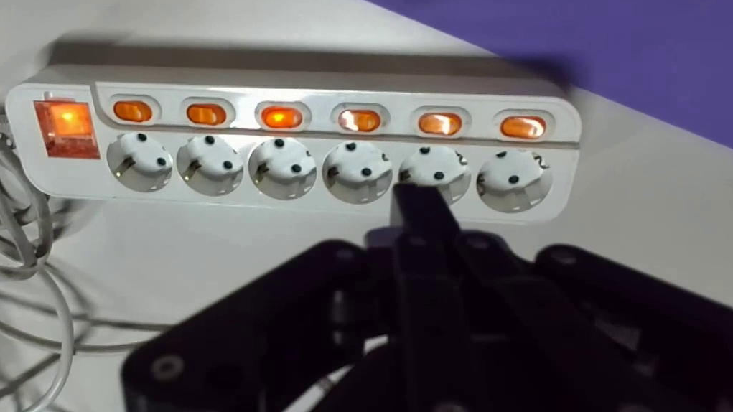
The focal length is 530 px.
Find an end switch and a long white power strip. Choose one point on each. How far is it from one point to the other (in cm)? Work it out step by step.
End switch: pixel (133, 110), depth: about 28.5 cm
Long white power strip: pixel (321, 202), depth: about 30.6 cm
Gap across the image: about 11.4 cm
Depth gap = 30.6 - 28.5 = 2.1 cm
Distance = sqrt(gap across the image^2 + depth gap^2) = sqrt(11.4^2 + 2.1^2) = 11.6 cm
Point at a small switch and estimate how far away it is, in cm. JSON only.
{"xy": [206, 114], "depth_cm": 28.3}
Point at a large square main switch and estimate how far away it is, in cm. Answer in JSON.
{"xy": [68, 127], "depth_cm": 29.1}
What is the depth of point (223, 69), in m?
0.302
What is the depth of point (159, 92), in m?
0.281
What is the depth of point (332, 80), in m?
0.290
